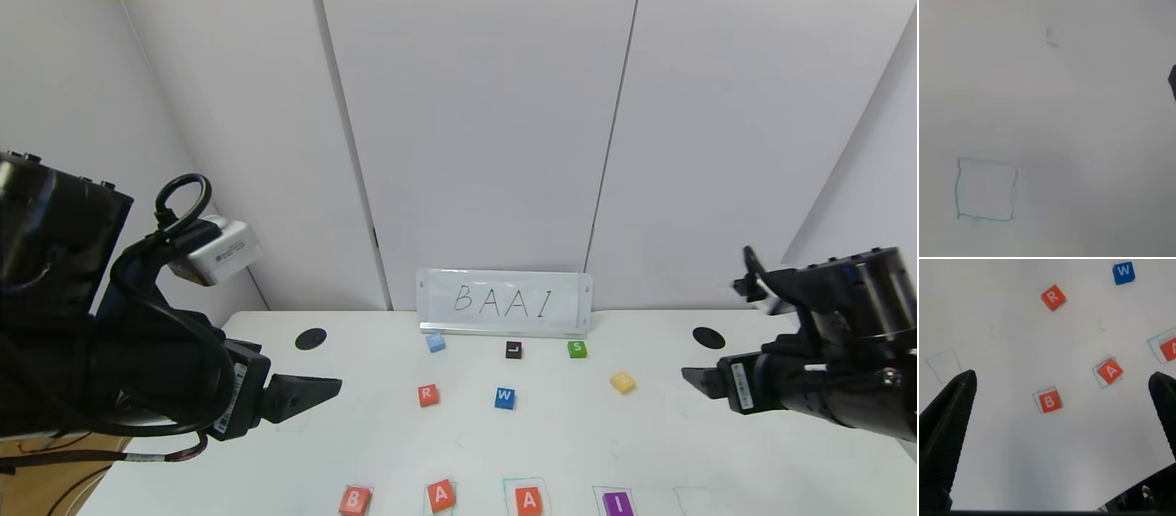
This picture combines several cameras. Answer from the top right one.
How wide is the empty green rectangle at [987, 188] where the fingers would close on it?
about 51 millimeters

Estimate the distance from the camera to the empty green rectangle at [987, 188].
about 307 millimeters

